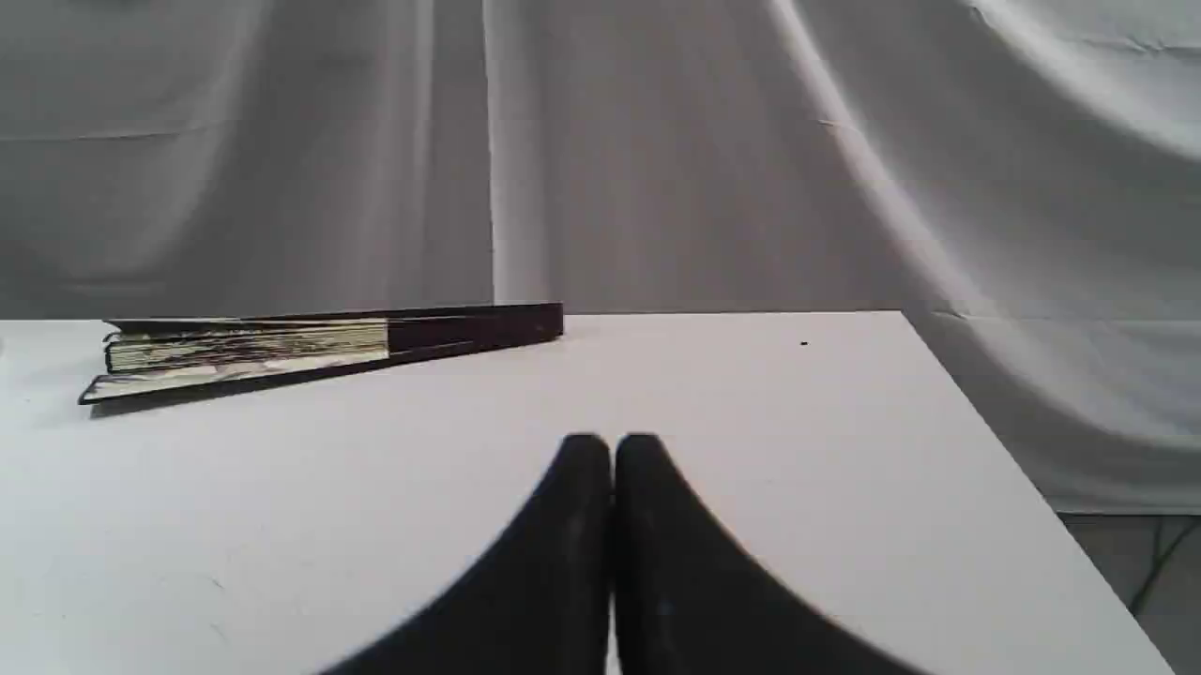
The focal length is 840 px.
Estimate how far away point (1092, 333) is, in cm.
103.2
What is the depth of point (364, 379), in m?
0.60
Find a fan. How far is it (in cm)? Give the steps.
Location: (300, 348)
Opposite edges: (105, 362), (562, 308)
Size in pixels = sqrt((562 - 105)^2 + (362 - 308)^2) = 460 px
Physical size ≈ 32.8 cm
Distance = focal length * physical size / size in pixels = 840 * 32.8 / 460 = 59.9 cm
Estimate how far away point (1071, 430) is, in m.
1.08
